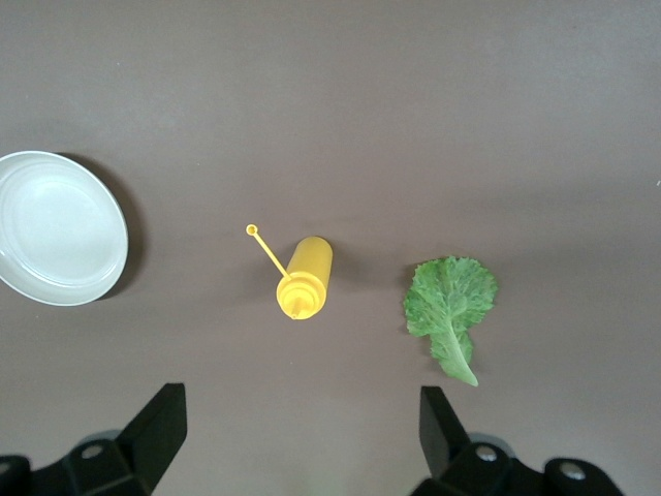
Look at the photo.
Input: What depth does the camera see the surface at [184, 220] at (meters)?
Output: about 0.506 meters
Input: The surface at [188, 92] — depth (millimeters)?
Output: about 463 millimeters
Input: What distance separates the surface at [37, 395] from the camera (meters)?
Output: about 0.593 meters
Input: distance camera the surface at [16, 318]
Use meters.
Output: about 0.559 meters
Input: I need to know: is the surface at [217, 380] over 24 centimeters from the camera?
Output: yes
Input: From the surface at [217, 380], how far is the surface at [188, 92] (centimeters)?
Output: about 38.6 centimeters
